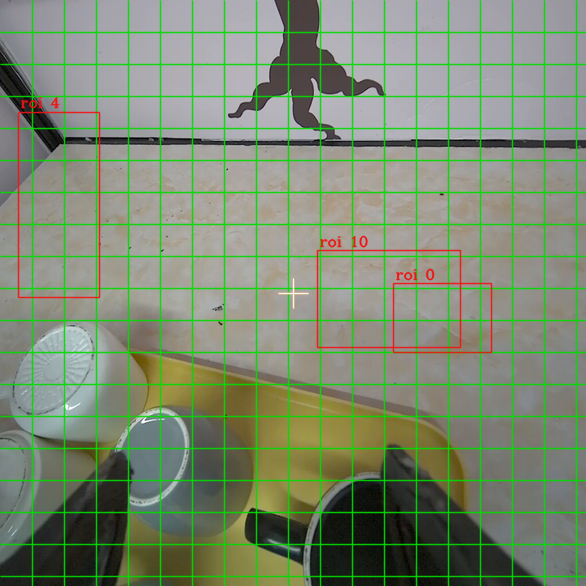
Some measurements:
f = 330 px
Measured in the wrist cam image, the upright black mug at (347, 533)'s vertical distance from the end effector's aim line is 93 millimeters down.
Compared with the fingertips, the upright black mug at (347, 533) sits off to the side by 46 millimeters right.
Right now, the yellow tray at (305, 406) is 214 millimeters from the gripper tips.
